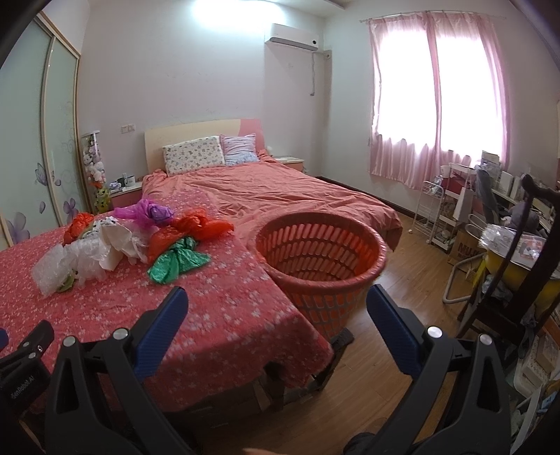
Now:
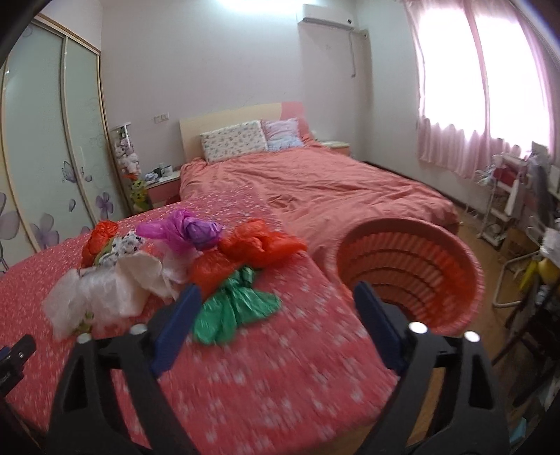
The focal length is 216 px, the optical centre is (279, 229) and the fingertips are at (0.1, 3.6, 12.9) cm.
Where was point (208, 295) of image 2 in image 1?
[162, 253]
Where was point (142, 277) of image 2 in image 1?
[117, 242]
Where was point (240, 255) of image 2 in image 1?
[184, 228]
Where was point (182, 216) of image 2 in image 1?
[147, 202]
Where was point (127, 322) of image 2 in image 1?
[103, 275]
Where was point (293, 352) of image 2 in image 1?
[214, 287]
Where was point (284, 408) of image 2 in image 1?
[205, 320]
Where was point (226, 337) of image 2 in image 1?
[171, 278]
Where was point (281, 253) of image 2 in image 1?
[214, 229]
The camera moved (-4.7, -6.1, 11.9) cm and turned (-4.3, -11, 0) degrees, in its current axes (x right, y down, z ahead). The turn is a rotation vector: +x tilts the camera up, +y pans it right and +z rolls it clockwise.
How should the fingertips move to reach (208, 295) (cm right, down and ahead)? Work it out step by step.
In image 1: (162, 253)
Lens distortion: large, but it mostly cancels out here
Corrected for the turn = (162, 253) rotated by (4.3, 11, 0) degrees = (212, 235)
Parallax in y = 235 - 295 = -60 px
Pixels from centre = 235 - 229 = 6 px
Depth = (focal length * move down - pixels from centre * move ahead) / parallax = (216 * (-6.1) - 6 * 11.9) / (-60) = (-1317.6 - 71.4) / (-60) = -1389 / (-60) = 23.1 cm
Right of the camera ~ -8.2 cm
Down from the camera ~ 7.7 cm
Offset = (right, down, depth) - fingertips = (-8.2, 7.7, 23.1) - (0.1, 3.6, 12.9) = (-8.3, 4.1, 10.2) cm
Between the fingers? no
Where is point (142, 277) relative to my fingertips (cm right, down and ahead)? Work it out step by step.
In image 1: (117, 242)
Lens distortion: too large to triangulate
Estimated depth ~ 22.6 cm
Right of the camera ~ -17.1 cm
Down from the camera ~ 6.1 cm
Offset = (right, down, depth) - fingertips = (-17.1, 6.1, 22.6) - (0.1, 3.6, 12.9) = (-17.2, 2.5, 9.7) cm
Between the fingers? no
